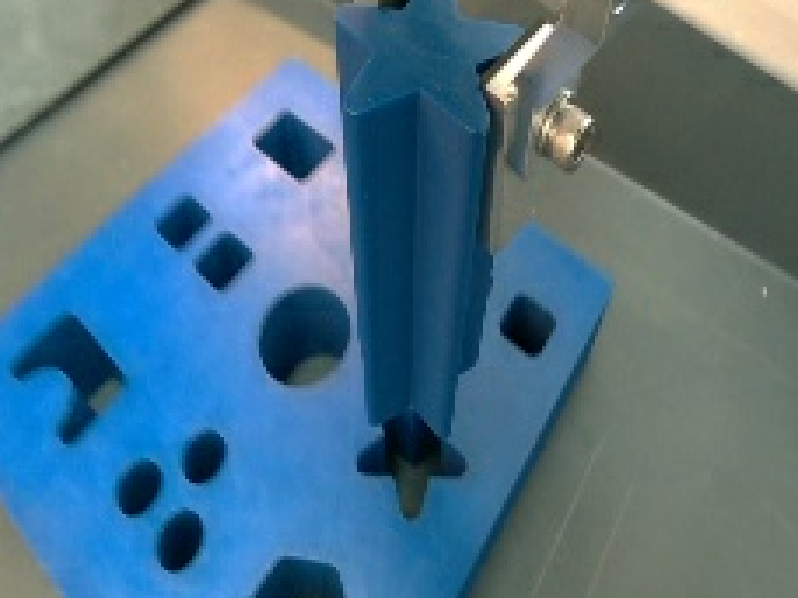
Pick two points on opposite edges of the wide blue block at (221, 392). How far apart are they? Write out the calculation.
Actual size: about 22.7 cm
Edge pixels: (54, 277), (474, 568)
Apparent size = sqrt((474 - 54)^2 + (568 - 277)^2) = 511 px
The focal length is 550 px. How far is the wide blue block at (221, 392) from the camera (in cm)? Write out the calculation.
Distance = focal length * actual size / apparent size = 550 * 22.7 / 511 = 24.4 cm
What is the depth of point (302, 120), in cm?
32.6
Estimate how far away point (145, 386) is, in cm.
24.3
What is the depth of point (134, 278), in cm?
27.0
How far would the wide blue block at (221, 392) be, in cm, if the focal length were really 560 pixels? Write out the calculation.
Distance = focal length * actual size / apparent size = 560 * 22.7 / 511 = 24.9 cm
